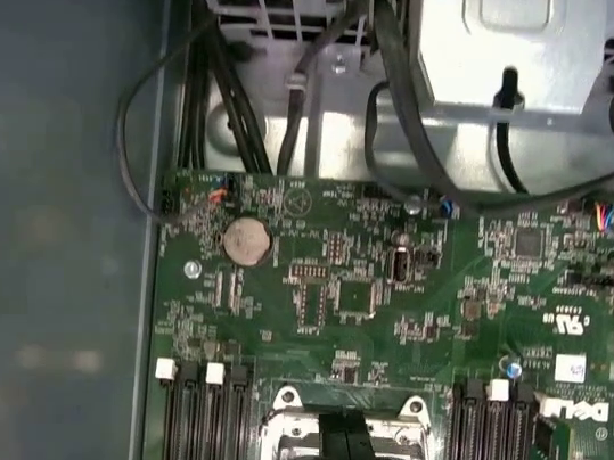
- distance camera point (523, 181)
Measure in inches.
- roughly 8.2 inches
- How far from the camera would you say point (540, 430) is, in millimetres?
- roughly 178 millimetres
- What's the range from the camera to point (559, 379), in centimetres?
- roughly 19.1 centimetres
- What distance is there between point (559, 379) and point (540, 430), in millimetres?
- roughly 26 millimetres
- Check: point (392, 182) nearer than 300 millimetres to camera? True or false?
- true
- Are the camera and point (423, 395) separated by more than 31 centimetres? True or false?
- false
